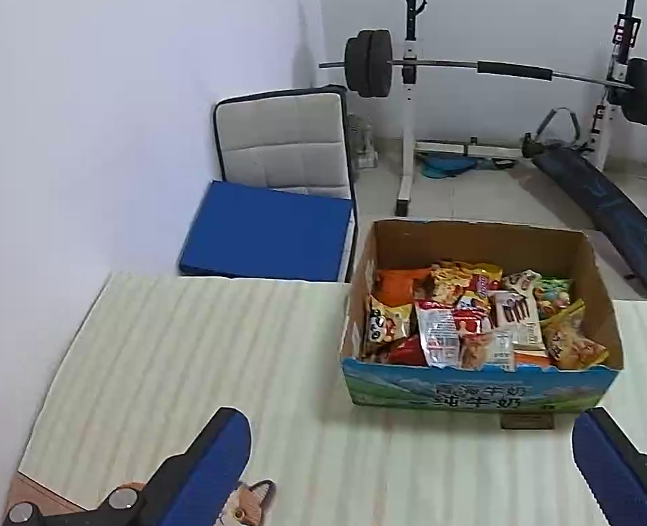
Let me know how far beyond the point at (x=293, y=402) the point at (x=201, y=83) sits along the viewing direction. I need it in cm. 49.3 cm
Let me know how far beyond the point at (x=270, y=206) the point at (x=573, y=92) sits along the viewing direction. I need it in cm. 54.4 cm
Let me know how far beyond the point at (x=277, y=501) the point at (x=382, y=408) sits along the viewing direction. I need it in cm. 6.6 cm
